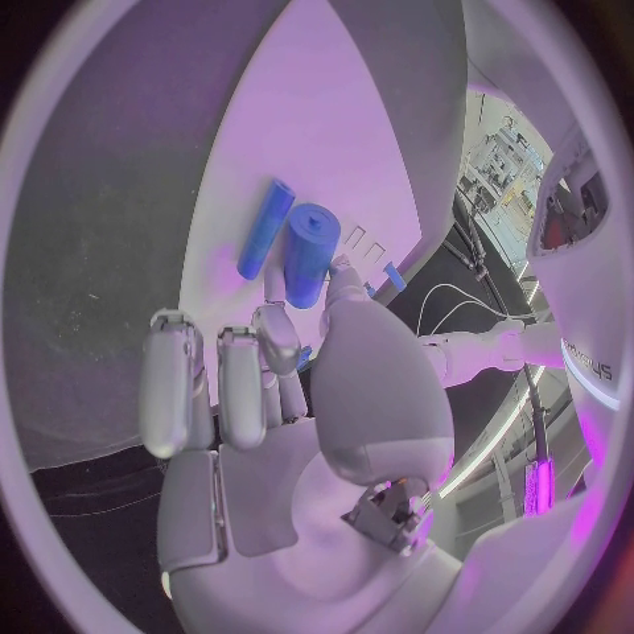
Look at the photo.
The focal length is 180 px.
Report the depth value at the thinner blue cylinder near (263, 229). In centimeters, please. Estimated at 8.7 cm.
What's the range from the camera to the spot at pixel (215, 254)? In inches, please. Close to 3.7 in.
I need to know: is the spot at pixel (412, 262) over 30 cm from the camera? Yes
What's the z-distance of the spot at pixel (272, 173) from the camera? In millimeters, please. It's about 81 mm away.
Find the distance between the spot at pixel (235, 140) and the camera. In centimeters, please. Close to 5.9 cm.
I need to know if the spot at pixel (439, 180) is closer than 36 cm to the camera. Yes
